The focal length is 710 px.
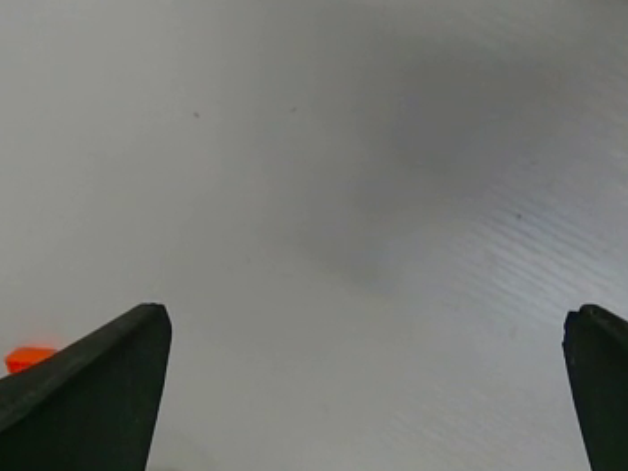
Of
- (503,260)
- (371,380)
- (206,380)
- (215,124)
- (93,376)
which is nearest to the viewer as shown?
(93,376)

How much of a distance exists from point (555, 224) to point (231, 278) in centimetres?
13.5

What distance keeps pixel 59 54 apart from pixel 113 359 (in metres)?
0.203

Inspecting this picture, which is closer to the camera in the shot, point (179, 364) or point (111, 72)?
point (111, 72)

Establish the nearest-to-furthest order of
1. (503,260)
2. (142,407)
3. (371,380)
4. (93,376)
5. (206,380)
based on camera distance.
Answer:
(93,376) → (142,407) → (503,260) → (371,380) → (206,380)

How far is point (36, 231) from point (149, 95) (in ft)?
0.312

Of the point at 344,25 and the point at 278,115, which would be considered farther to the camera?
the point at 278,115

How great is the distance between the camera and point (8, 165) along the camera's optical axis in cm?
32.1

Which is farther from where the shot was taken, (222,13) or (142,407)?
(222,13)

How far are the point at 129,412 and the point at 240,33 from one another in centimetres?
16.6

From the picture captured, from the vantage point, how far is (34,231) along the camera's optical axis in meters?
0.331

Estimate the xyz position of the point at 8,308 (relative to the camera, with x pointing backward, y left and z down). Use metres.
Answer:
(-0.358, 0.148, 0.036)

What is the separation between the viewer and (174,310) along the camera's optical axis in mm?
319

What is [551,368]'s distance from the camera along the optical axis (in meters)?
0.263

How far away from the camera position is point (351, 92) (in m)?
0.249

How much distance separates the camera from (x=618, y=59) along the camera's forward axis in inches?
8.37

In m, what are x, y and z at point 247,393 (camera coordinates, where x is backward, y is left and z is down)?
(-0.323, 0.029, 0.071)

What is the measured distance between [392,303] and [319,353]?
0.141 ft

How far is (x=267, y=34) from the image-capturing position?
0.253 m

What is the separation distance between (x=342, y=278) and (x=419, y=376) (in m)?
0.052

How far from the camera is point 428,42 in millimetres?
233

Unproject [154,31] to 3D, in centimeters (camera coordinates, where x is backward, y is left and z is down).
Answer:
(-26.9, 5.9, -7.7)

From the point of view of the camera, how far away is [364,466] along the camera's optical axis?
1.037 feet
